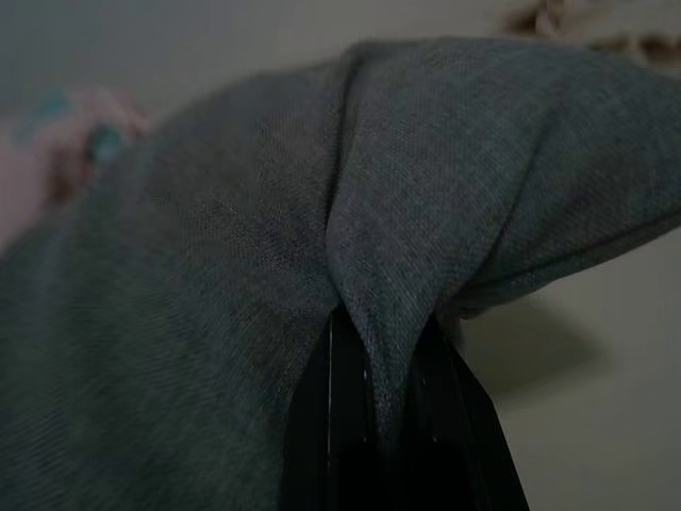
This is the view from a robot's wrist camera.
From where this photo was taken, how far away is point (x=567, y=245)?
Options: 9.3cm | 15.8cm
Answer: 9.3cm
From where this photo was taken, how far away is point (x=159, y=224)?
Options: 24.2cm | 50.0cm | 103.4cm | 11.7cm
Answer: 11.7cm
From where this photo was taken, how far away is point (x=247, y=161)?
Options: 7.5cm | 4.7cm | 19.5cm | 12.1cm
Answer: 12.1cm
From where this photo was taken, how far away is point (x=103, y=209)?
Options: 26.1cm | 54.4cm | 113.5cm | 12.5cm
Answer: 12.5cm
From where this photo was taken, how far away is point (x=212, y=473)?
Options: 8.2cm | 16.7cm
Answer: 8.2cm
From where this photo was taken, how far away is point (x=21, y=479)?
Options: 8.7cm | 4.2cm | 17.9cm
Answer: 8.7cm
